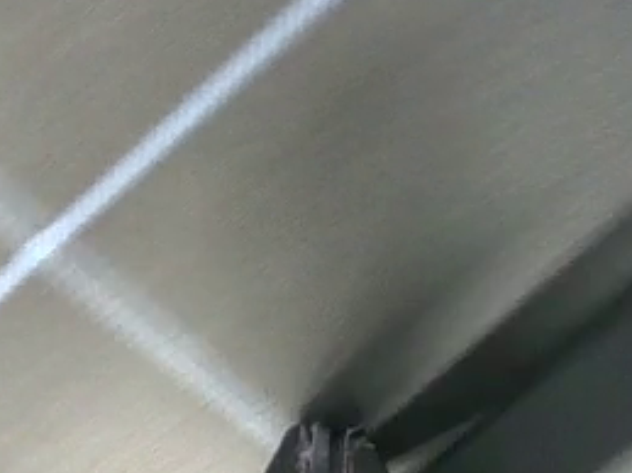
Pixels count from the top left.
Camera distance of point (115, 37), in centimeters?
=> 11.9
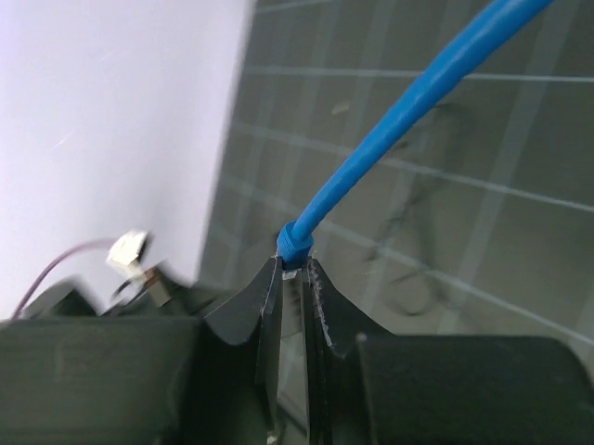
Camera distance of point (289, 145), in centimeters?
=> 58.8
